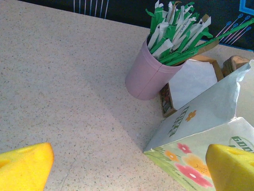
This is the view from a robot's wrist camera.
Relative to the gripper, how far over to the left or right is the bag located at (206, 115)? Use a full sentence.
Measured left/right from the fingertips, the bag located at (206, 115) sits 10.6 cm right.
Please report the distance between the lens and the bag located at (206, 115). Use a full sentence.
Seen from the camera, the bag located at (206, 115) lies at a depth of 21.1 cm.
